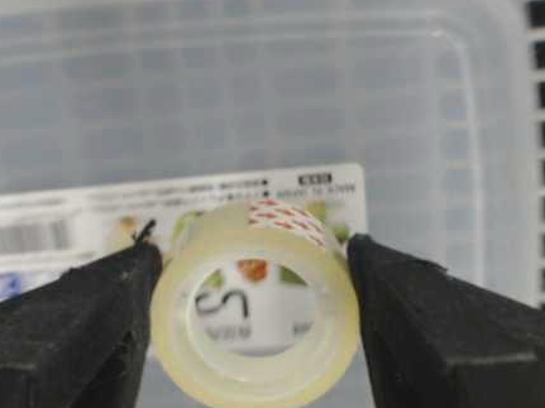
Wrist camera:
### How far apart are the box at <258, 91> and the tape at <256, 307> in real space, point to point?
63 mm

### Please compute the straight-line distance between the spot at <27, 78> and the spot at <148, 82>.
33 mm

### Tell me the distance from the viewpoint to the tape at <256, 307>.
233 mm

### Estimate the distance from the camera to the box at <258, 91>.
217 mm

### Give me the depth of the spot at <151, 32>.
213 mm

